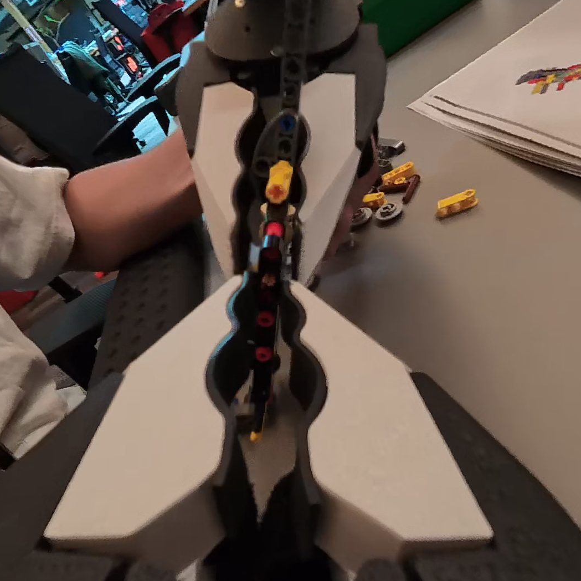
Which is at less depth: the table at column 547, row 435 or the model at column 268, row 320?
the model
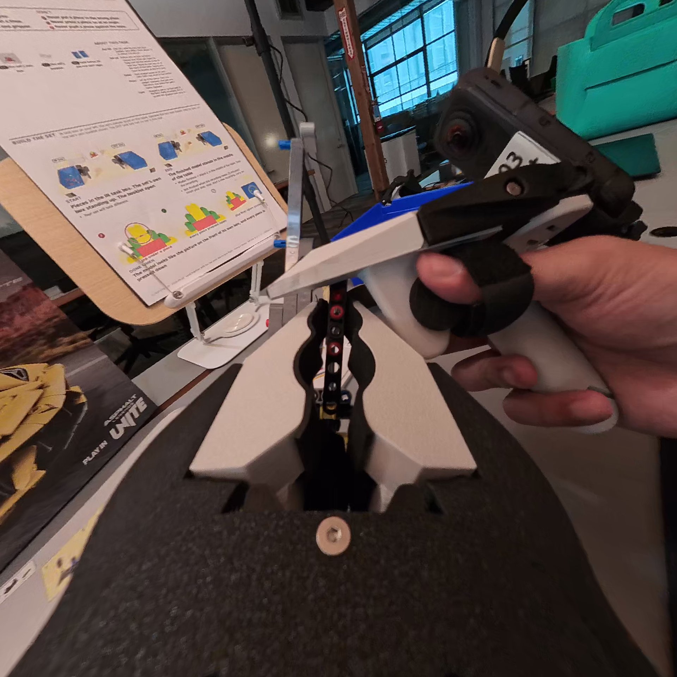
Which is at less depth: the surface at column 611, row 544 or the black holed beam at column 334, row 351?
the black holed beam at column 334, row 351
